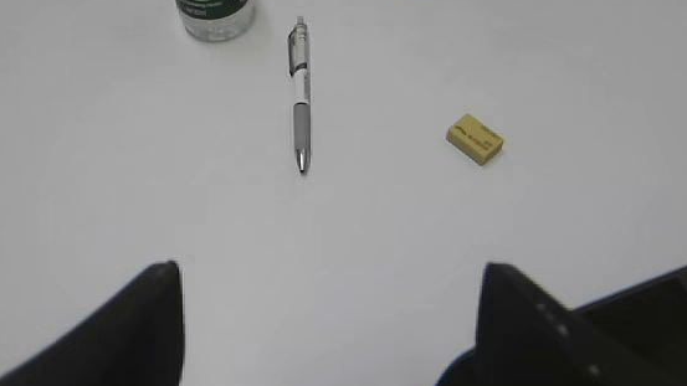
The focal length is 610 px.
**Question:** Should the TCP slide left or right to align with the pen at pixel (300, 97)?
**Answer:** Left

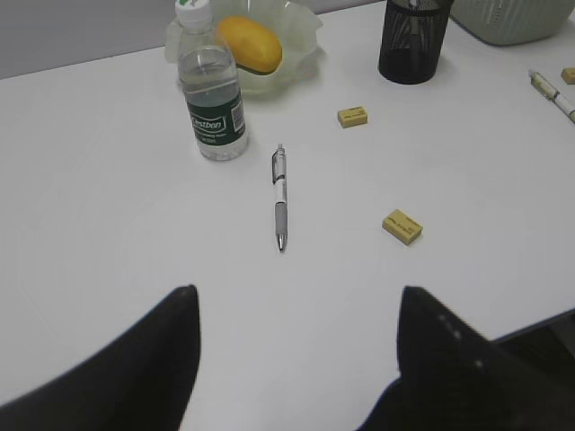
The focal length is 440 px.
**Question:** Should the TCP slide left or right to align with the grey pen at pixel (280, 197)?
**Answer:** Left

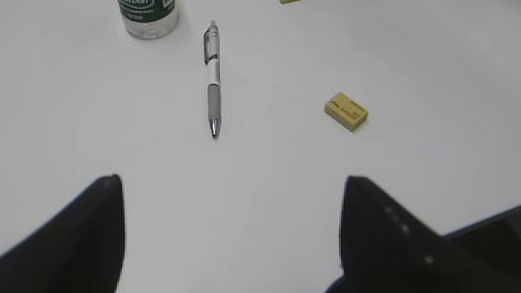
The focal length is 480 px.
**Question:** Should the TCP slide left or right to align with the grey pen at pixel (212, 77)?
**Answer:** Left

